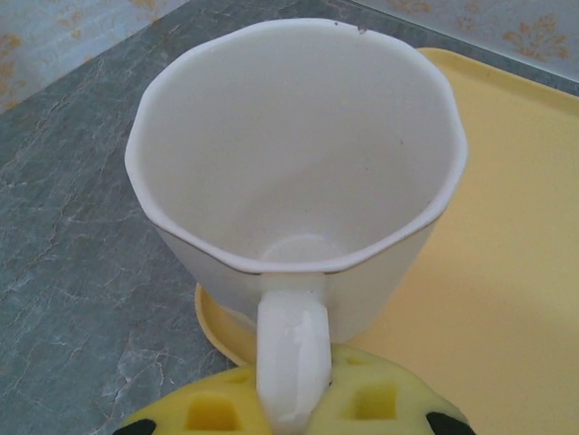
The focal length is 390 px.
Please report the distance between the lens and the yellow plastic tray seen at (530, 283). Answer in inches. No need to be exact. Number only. 8
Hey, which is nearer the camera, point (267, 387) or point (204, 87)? point (267, 387)
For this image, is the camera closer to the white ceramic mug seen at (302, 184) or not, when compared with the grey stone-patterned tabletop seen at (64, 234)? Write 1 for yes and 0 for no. 1
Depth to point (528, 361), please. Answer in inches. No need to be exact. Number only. 7
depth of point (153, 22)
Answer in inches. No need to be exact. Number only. 14
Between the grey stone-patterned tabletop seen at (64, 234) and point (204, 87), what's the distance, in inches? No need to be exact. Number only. 6
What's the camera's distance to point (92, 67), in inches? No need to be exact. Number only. 12
